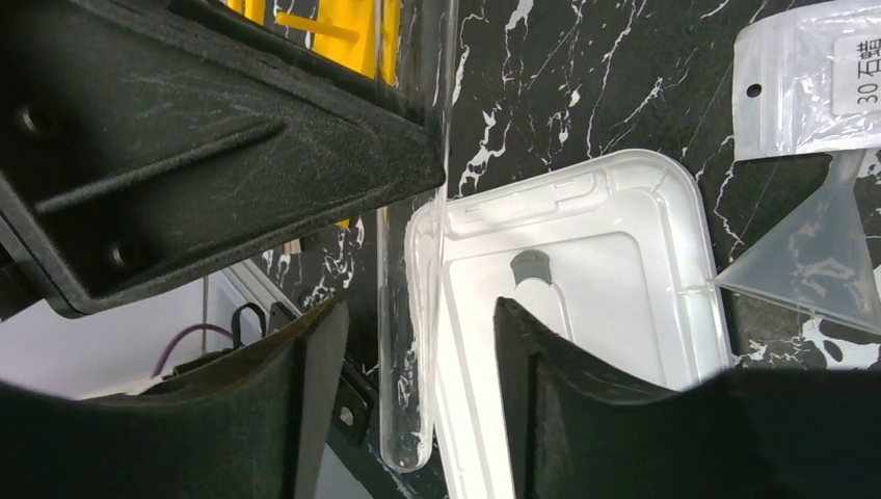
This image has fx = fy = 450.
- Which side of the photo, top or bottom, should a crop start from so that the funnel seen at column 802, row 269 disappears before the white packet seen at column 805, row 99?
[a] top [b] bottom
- b
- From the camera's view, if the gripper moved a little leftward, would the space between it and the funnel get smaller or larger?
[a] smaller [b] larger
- b
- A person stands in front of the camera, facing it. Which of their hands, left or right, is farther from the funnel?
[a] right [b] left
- a
